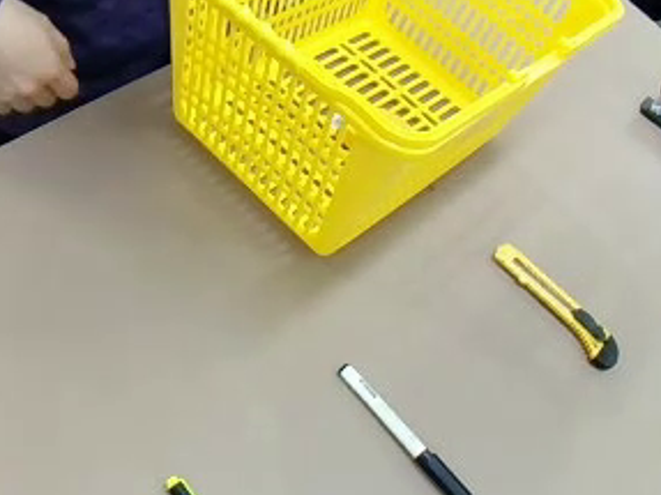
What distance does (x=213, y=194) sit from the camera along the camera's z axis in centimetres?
68.0

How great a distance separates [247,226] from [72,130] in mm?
170

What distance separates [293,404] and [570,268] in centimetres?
31.9

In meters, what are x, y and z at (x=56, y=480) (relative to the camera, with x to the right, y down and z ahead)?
(-0.177, 0.151, 0.506)

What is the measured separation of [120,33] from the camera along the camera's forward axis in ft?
2.555

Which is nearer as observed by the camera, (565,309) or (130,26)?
(565,309)

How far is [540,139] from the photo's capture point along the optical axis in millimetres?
860

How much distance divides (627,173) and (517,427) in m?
0.370

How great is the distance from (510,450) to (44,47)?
0.483m

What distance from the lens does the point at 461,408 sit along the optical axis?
0.639 metres

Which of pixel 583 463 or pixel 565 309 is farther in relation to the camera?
pixel 565 309

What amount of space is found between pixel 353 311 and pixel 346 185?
0.120 meters

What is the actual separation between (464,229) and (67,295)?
354 mm

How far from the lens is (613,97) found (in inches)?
37.61

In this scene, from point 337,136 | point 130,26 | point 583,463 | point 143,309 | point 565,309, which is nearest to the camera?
point 337,136

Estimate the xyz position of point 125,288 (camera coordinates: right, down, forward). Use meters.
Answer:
(-0.151, 0.030, 0.604)

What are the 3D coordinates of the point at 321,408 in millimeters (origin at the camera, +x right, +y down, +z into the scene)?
(-6, 117, 599)

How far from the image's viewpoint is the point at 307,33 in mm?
806

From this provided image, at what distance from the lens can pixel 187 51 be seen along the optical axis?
0.618 metres

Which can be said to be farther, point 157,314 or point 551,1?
point 551,1

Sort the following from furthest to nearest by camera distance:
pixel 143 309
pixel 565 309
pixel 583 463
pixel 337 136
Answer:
pixel 565 309, pixel 583 463, pixel 143 309, pixel 337 136

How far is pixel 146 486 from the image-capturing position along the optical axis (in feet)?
1.720

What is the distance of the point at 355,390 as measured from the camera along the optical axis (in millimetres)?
616
